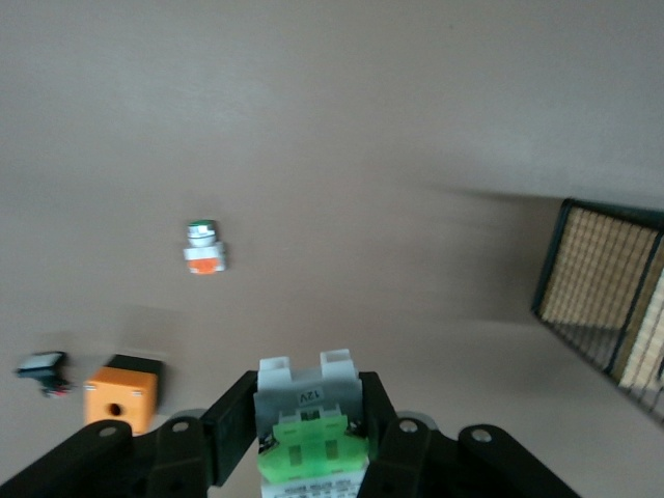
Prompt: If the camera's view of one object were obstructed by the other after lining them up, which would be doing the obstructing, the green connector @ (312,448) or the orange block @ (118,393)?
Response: the green connector

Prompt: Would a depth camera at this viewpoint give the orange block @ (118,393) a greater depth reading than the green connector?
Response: yes

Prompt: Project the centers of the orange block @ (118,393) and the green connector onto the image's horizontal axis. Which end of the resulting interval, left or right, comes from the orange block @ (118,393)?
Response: left

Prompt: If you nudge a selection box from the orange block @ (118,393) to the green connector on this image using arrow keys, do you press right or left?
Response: right

